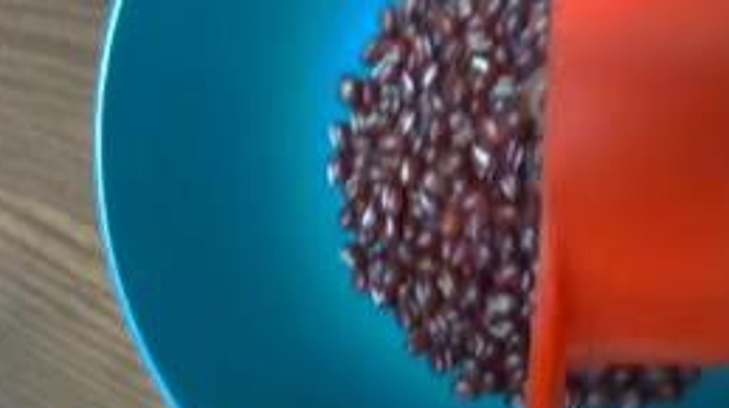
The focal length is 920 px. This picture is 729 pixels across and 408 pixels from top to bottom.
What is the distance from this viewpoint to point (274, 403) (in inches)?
7.98

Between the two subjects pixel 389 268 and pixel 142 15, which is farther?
pixel 389 268

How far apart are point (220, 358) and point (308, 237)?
0.043 metres

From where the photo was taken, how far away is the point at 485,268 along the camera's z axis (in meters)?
0.216

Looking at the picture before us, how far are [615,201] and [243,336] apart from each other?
0.431ft

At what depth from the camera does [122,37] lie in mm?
194

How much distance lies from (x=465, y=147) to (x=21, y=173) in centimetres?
18.3

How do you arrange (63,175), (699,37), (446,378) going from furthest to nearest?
1. (63,175)
2. (446,378)
3. (699,37)

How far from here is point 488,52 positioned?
0.217m

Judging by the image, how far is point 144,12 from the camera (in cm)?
19.6

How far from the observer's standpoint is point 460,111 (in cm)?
21.9

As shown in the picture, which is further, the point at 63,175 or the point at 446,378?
the point at 63,175

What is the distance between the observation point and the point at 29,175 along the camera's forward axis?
0.338 metres

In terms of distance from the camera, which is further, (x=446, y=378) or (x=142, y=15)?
(x=446, y=378)

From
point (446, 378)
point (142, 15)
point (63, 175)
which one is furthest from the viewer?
point (63, 175)

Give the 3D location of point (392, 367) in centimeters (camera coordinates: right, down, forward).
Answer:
(0.7, 4.0, 22.5)

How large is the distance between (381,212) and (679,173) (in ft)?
0.462

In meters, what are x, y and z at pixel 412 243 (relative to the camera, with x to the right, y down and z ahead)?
(0.012, 0.010, 0.225)

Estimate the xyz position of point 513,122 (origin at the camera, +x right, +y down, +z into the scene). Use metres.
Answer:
(0.035, -0.019, 0.213)

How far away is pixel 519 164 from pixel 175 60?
0.077 meters

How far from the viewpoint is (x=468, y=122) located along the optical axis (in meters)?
0.218

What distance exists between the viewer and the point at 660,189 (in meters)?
0.090

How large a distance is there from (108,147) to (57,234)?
14.9cm
